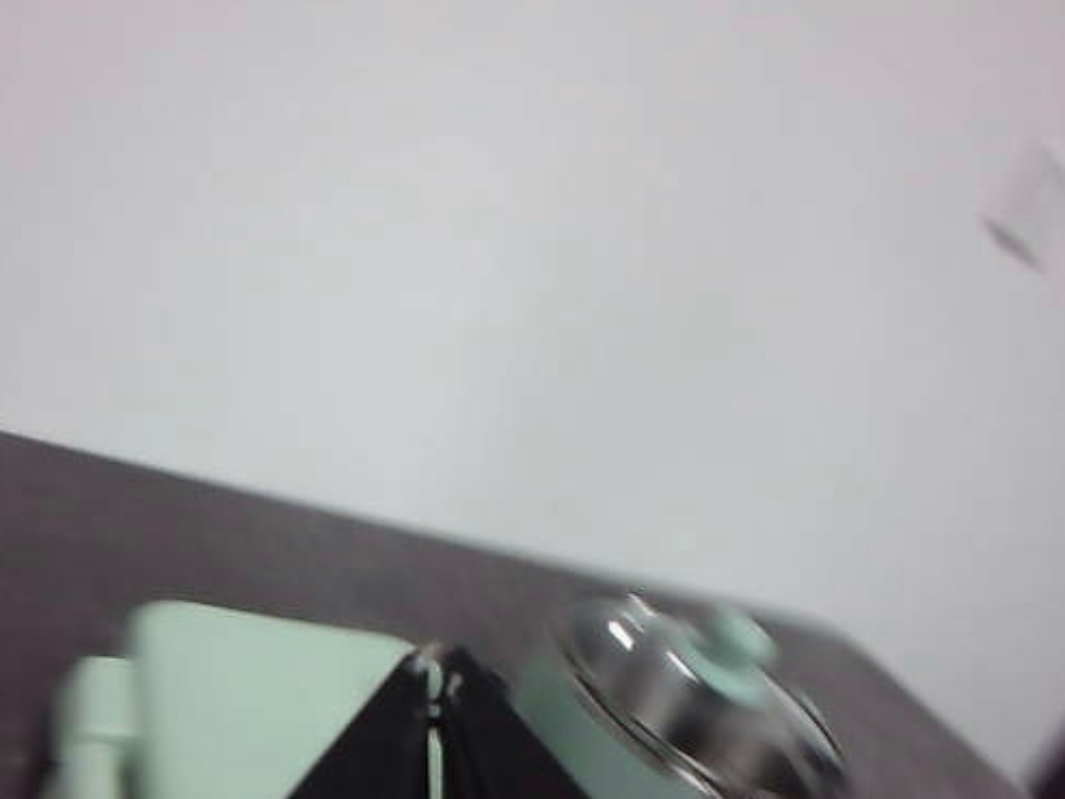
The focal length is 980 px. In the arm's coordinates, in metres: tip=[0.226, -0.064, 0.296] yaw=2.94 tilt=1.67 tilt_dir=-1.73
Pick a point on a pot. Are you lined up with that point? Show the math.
Pot: at (700, 709)
Where the gripper would land if lowered straight down: below the image
Gap right in the image ~ 0.196 m
Gap up in the image ~ 0.332 m
Image right, in the arm's axes = (cos(yaw), sin(yaw)) = (cos(2.94), sin(2.94)) = (-0.980, 0.200)
Image up, in the arm's axes = (-sin(yaw), cos(yaw)) = (-0.200, -0.980)
Move = gap right * image right + gap up * image up = 0.196 * (-0.980, 0.200) + 0.332 * (-0.200, -0.980) = (-0.258, -0.286) m
Target = tip + move = (0.226, -0.064) + (-0.258, -0.286) = (-0.032, -0.350) m
Length of the move = sqrt((-0.258)**2 + (-0.286)**2) = 0.385 m
Lined up (within 0.02 m)? 0.385 >= 0.02, so no
